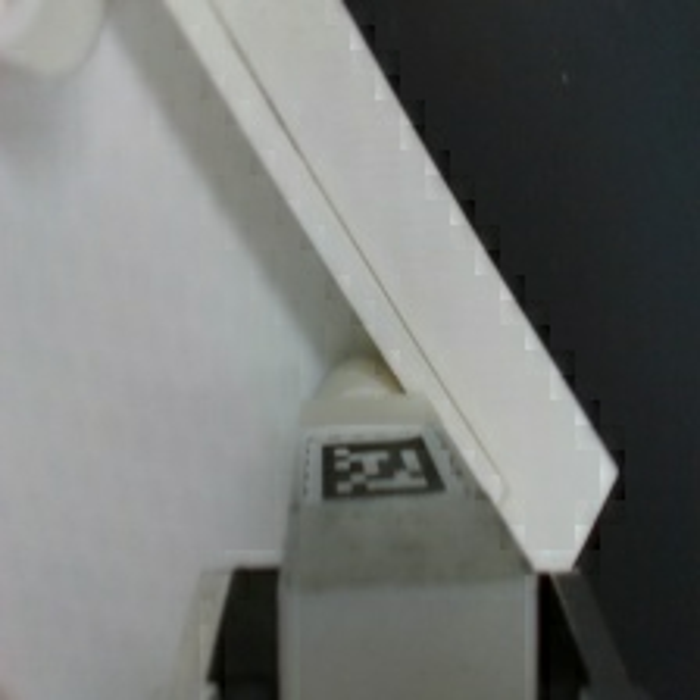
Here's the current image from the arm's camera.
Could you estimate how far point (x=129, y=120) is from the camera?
The camera is separated from point (x=129, y=120) by 0.137 m.

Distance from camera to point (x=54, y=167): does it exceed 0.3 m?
Nope.

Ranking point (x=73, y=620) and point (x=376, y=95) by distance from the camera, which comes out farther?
Depth comparison of point (x=73, y=620) and point (x=376, y=95): the farther is point (x=73, y=620).

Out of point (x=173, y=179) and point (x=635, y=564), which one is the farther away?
Between point (x=173, y=179) and point (x=635, y=564), the greater distance from the camera belongs to point (x=635, y=564).

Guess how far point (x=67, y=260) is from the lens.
The depth of point (x=67, y=260) is 0.139 m.

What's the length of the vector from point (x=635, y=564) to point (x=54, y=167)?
Between point (x=635, y=564) and point (x=54, y=167), the distance is 0.189 m.

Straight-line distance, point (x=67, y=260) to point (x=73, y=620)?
Measured in 3D, the distance from point (x=67, y=260) to point (x=73, y=620) is 0.060 m.

